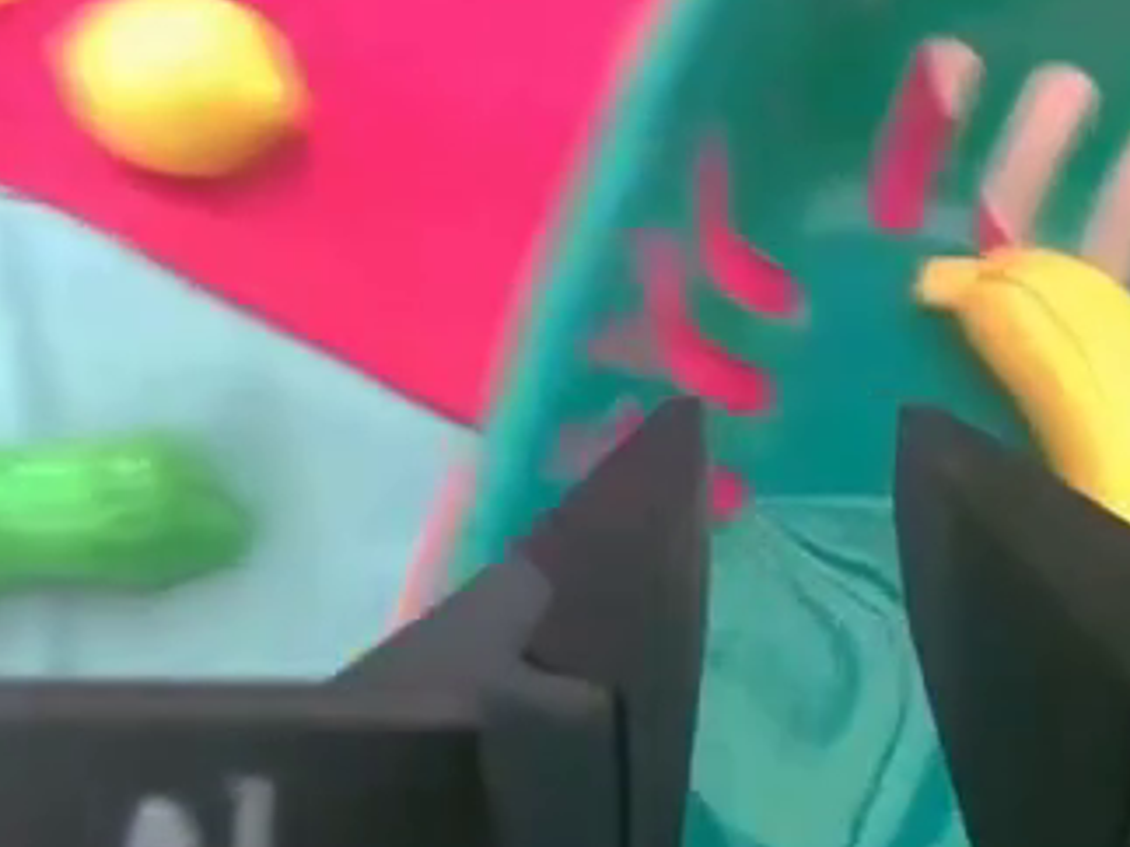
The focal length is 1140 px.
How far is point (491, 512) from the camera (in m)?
0.146
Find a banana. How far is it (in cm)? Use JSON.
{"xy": [1068, 337], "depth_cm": 23.9}
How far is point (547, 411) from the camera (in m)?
0.153
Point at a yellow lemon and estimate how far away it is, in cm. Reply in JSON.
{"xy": [183, 85], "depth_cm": 25.2}
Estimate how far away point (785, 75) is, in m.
0.246
